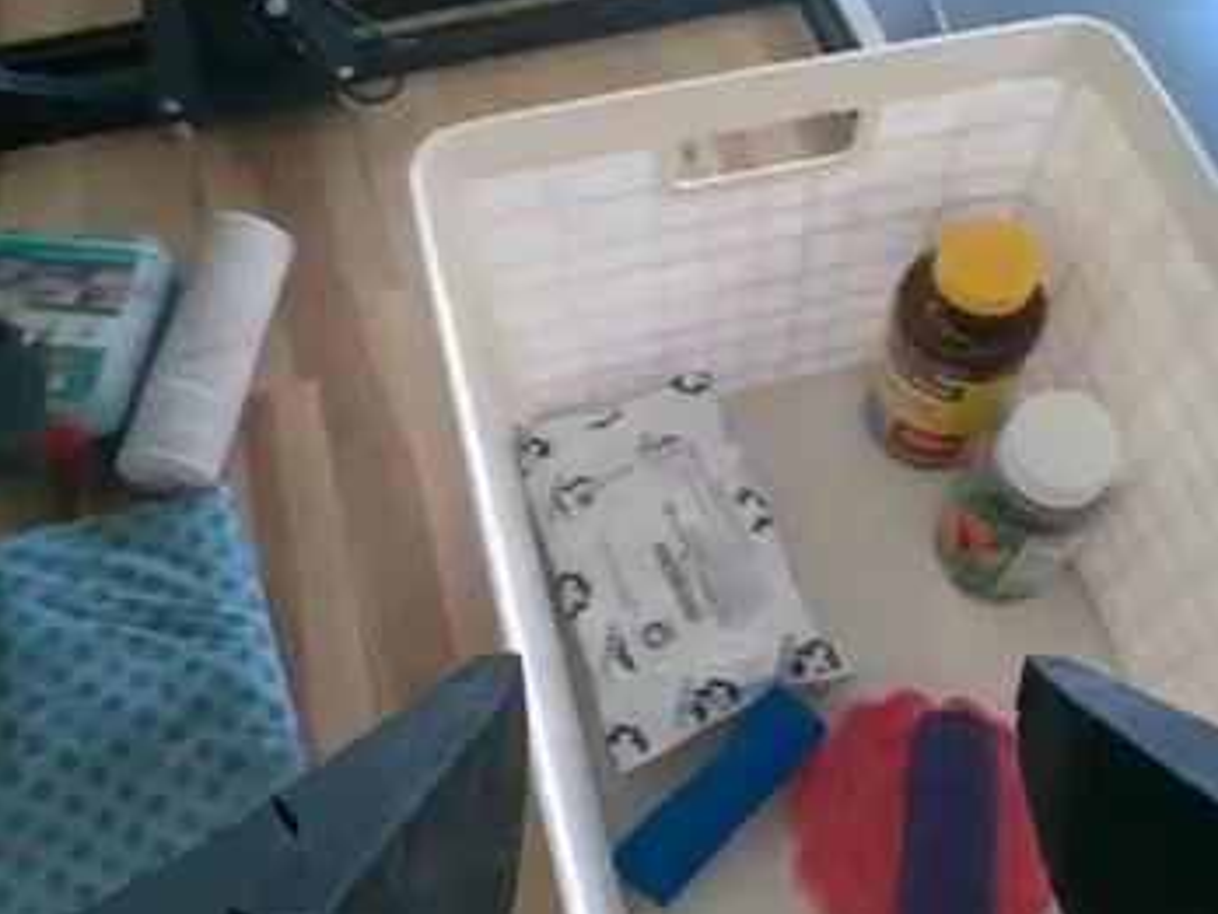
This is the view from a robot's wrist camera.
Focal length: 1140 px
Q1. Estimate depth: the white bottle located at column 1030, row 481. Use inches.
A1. About 19.6 in.

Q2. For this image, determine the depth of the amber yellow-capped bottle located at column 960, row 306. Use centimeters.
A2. About 53.3 cm.

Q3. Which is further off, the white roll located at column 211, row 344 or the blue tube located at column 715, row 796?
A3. The white roll.

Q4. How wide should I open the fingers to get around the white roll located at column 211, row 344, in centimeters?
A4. About 4.8 cm.

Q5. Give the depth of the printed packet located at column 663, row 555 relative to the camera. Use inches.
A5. About 21.2 in.

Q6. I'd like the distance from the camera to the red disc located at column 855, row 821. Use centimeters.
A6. About 50.6 cm.

